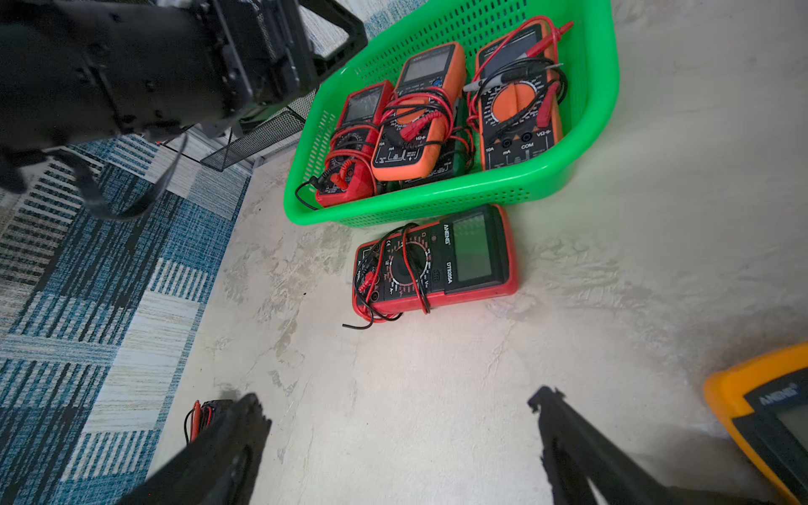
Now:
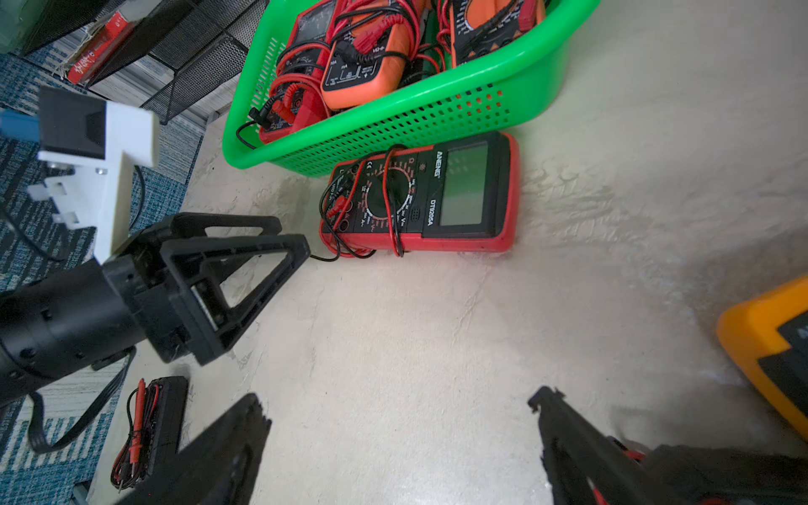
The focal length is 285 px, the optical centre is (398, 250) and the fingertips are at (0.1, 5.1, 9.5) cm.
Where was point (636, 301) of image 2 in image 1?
[639, 361]
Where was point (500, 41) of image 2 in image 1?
[521, 134]
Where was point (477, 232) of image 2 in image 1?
[490, 282]
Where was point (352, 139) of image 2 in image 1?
[397, 214]
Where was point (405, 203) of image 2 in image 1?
[425, 269]
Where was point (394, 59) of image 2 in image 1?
[433, 146]
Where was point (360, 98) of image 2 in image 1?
[404, 175]
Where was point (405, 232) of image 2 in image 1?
[430, 291]
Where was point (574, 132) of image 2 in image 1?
[585, 210]
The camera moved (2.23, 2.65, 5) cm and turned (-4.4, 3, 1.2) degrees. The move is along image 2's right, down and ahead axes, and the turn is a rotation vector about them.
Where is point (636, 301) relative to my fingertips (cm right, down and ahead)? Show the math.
Match in image 1: (639, 361)
Lens distortion: small, but non-square pixels can throw off triangulation
Estimated depth ≈ 17.3 cm
Right of the camera ≈ 14.5 cm
Down from the camera ≈ 2.9 cm
From the fingertips = (right, down, depth) - fingertips = (14.5, 2.9, 17.3) - (0.1, 5.1, 9.5) = (14.4, -2.2, 7.8) cm
Between the fingers? no
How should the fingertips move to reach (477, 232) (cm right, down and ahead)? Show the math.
Match in image 1: (490, 282)
Lens distortion: small, but non-square pixels can throw off triangulation
Estimated depth ≈ 20.1 cm
Right of the camera = (x - centre x) * depth / focal length = (477 - 398) * 20.1 / 285 = 5.6 cm
Down from the camera = (y - centre y) * depth / focal length = (232 - 250) * 20.1 / 285 = -1.3 cm
From the fingertips = (right, down, depth) - fingertips = (5.6, -1.3, 20.1) - (0.1, 5.1, 9.5) = (5.5, -6.4, 10.6) cm
Between the fingers? no
